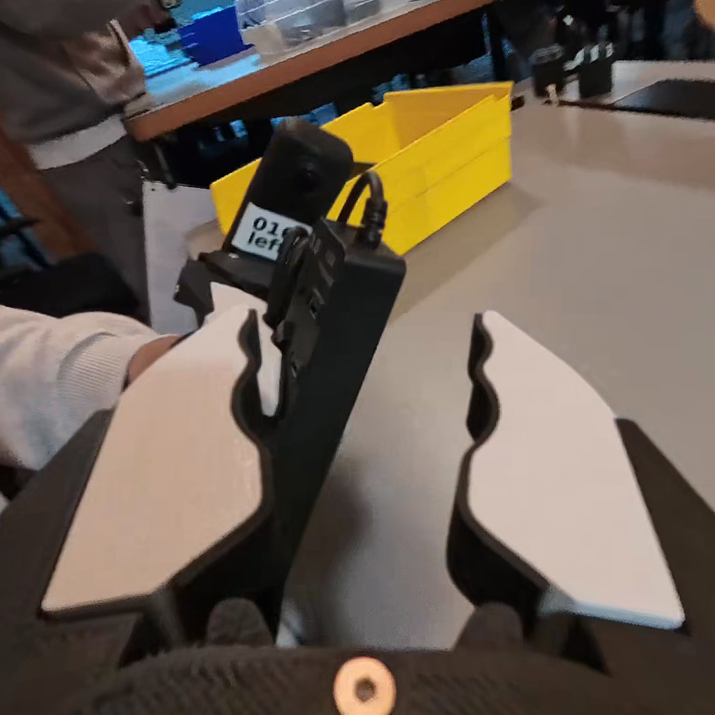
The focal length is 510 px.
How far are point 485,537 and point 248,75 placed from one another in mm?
843

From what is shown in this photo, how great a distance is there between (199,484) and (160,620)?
0.064ft

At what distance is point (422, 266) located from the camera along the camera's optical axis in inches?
19.43

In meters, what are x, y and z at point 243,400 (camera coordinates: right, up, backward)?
(-0.022, -0.008, -0.099)

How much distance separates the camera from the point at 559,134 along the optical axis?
2.115 feet

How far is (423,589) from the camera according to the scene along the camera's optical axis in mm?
250

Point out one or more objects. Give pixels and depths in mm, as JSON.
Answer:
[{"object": "yellow bin", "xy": [417, 156], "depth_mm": 477}, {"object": "table", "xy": [679, 358], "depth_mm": 306}, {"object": "hub", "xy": [339, 365], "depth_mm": 165}]

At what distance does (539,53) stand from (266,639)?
0.95 m

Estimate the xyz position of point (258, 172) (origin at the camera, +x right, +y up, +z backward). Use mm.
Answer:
(-53, 100, -271)

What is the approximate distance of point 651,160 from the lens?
0.51m

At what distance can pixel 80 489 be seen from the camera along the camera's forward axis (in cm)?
7.8

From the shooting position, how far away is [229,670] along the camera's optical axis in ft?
0.17

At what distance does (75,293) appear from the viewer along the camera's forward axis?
1.27m

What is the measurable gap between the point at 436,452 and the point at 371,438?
4.7 cm

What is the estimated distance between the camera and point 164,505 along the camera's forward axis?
75 mm
